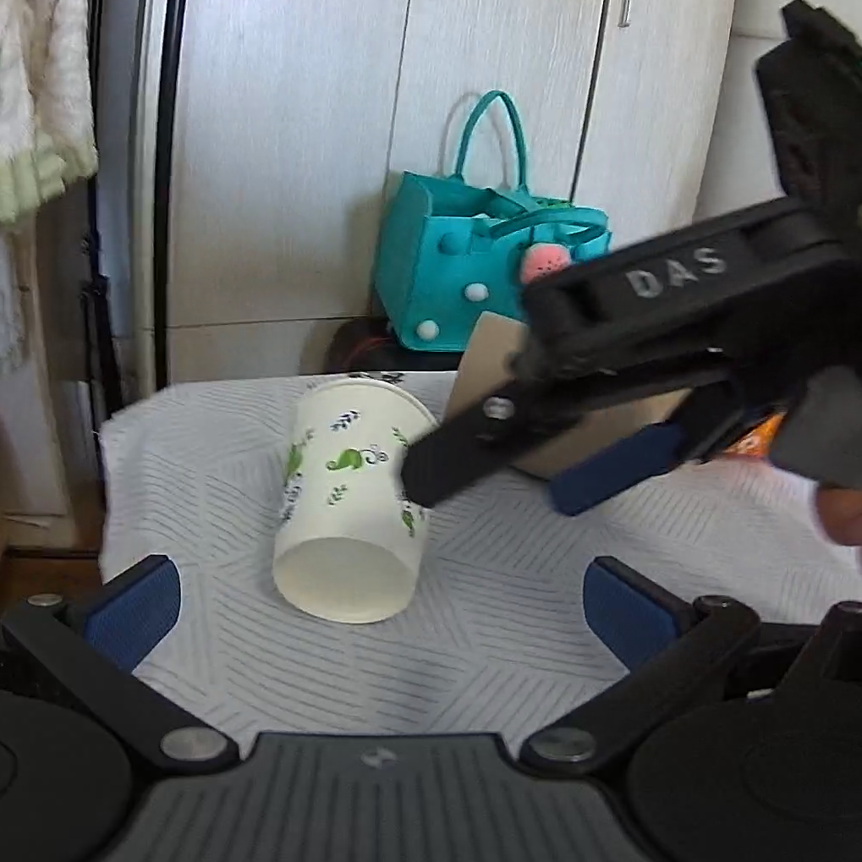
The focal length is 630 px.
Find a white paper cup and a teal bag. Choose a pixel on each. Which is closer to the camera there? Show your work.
White paper cup: at (350, 535), depth ≈ 20.8 cm
Teal bag: at (453, 244), depth ≈ 74.2 cm
Comparison: 20.8 < 74.2
Answer: white paper cup
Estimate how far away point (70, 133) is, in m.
0.61
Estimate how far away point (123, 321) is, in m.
1.06
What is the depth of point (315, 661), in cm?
21.5
